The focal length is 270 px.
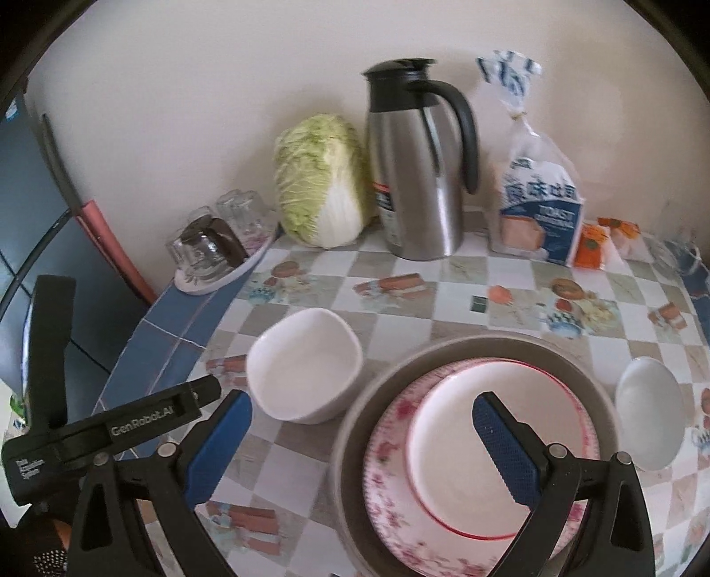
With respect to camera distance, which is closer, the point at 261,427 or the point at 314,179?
the point at 261,427

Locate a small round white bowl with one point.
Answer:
(650, 410)

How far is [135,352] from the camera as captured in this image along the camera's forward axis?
40.9 centimetres

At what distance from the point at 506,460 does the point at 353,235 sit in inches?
14.93

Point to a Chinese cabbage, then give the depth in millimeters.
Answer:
(321,179), 321 millimeters

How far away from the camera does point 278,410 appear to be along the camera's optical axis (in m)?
0.218

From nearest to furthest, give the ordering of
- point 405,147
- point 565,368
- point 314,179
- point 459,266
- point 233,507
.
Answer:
point 565,368
point 233,507
point 405,147
point 314,179
point 459,266

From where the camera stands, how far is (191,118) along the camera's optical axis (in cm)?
42.3

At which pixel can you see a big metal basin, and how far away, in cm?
(572, 368), 17.6 cm

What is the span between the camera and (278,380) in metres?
0.284

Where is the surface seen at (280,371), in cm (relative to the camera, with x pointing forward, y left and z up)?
(28.6, 8.7, -6.4)

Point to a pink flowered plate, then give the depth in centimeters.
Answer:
(390, 479), 17.5 centimeters

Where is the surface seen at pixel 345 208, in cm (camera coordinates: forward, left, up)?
(36.2, 1.9, 14.6)

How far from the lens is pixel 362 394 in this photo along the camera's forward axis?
21.1 centimetres

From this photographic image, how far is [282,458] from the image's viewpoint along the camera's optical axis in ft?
0.789

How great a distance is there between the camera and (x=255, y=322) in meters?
0.373

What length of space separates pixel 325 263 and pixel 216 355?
0.218 m

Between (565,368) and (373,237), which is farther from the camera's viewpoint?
(373,237)

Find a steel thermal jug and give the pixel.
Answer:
[419,177]

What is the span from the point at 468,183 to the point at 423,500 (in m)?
0.285

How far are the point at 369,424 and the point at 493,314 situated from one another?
0.636 ft

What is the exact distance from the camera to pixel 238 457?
0.248 metres
